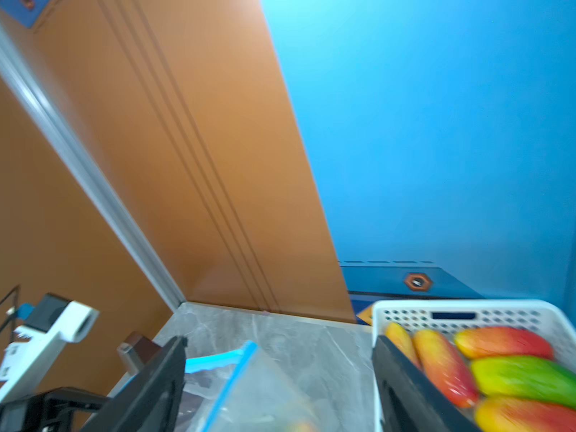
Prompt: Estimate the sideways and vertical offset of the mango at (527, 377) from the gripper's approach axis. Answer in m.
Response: It's 0.33 meters right and 0.25 meters down.

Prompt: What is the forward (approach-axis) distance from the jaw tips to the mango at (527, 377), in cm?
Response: Roughly 14 centimeters.

